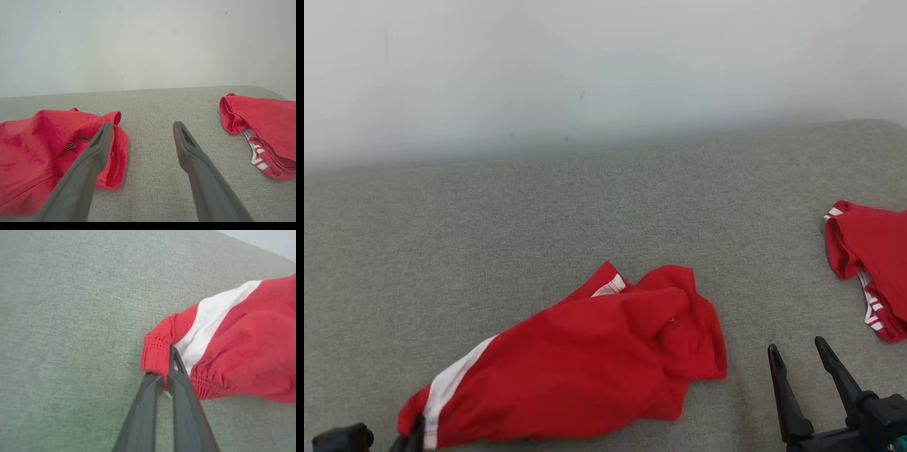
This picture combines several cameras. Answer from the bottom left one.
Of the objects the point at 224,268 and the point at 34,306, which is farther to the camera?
the point at 224,268

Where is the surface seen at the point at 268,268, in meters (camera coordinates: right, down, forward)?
(0.230, -0.140, 0.262)

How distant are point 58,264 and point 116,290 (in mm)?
62

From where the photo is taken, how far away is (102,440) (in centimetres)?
10.3

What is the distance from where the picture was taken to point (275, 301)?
0.15 metres

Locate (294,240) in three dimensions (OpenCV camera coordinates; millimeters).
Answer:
(513, -356, 461)

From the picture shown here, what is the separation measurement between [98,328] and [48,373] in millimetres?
49

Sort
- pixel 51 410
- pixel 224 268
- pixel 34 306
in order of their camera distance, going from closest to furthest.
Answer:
1. pixel 51 410
2. pixel 34 306
3. pixel 224 268

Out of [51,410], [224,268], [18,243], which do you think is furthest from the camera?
[224,268]

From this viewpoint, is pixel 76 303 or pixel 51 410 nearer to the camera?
pixel 51 410

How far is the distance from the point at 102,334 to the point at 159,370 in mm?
68

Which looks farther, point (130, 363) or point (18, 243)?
point (18, 243)

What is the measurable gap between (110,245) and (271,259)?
336mm

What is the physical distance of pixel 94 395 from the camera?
112 mm

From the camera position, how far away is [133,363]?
0.410 ft

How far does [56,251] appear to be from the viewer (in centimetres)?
16.3

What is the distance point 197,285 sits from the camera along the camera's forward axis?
7.07 inches

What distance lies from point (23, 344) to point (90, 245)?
129 mm

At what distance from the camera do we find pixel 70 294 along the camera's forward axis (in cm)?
14.1

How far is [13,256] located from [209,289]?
20.6 cm

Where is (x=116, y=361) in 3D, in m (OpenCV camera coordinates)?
(-0.025, 0.017, 0.123)

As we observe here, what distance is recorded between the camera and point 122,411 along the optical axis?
11.1 centimetres

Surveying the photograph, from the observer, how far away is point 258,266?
252 millimetres
